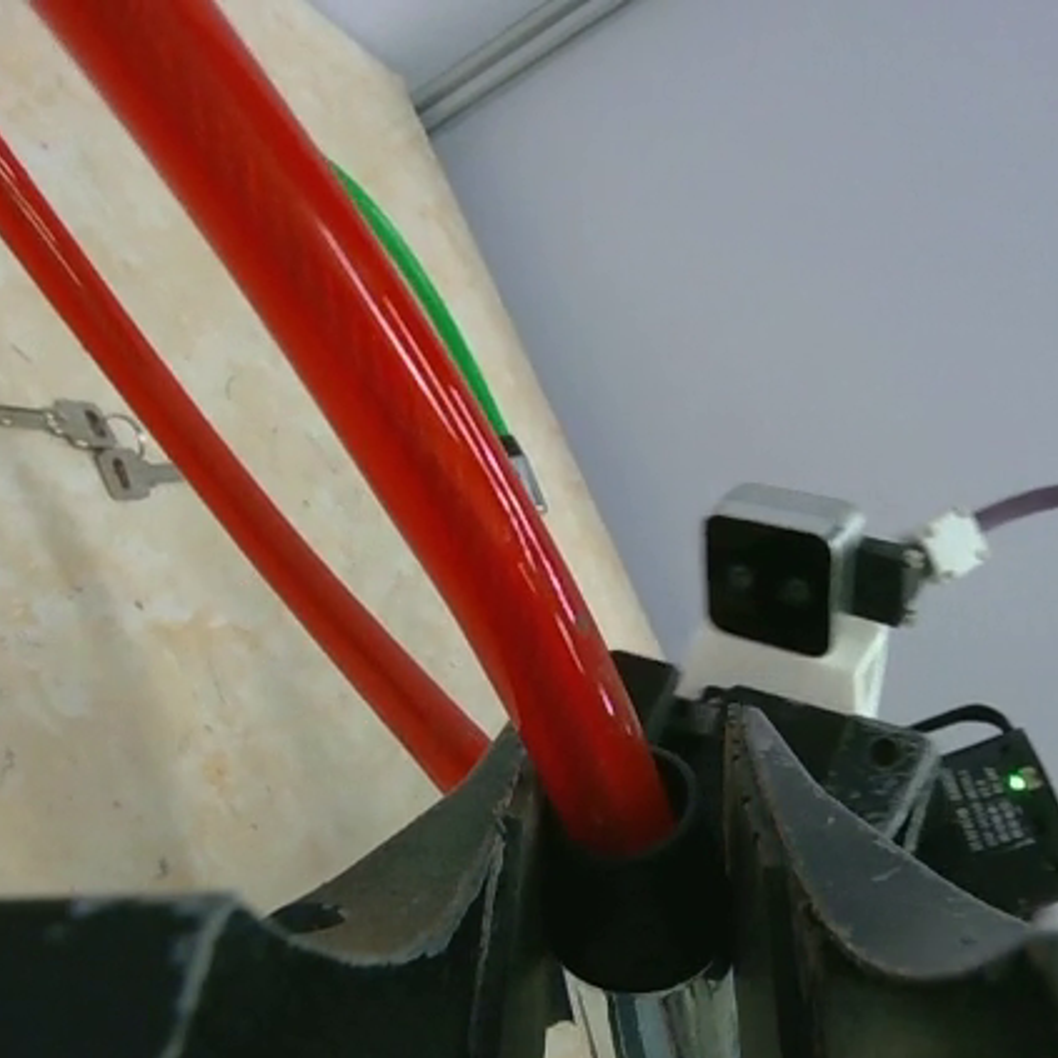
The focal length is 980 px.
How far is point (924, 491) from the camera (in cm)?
79.0
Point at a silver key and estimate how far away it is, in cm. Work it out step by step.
Pixel: (73, 423)
Edges: (9, 405), (113, 433)
Apparent size = sqrt((113 - 9)**2 + (433 - 405)**2) = 108 px
Physical size ~ 3.3 cm
Depth = focal length * physical size / apparent size = 980 * 3.3 / 108 = 29.9 cm
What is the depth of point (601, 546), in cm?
78.8
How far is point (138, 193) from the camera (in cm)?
41.5
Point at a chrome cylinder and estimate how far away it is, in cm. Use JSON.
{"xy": [664, 1049], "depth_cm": 12.4}
